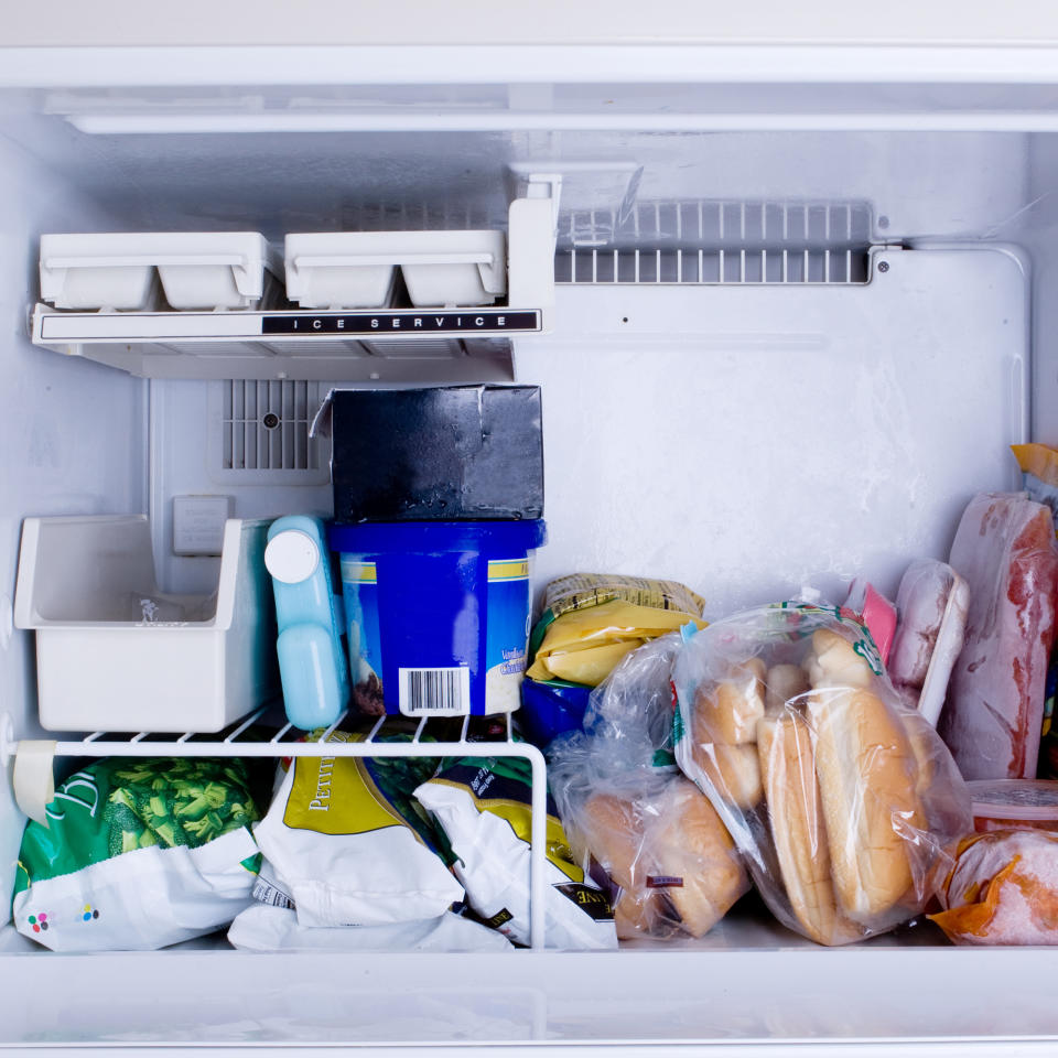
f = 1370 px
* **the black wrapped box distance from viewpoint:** 0.960 meters
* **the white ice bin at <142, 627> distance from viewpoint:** 0.894 meters
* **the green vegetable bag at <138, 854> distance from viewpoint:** 0.887 meters
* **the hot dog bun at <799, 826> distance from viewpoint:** 0.870 meters
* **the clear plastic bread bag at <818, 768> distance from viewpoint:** 0.873 meters
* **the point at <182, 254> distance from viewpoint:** 0.892 meters
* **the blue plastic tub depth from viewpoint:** 0.931 meters
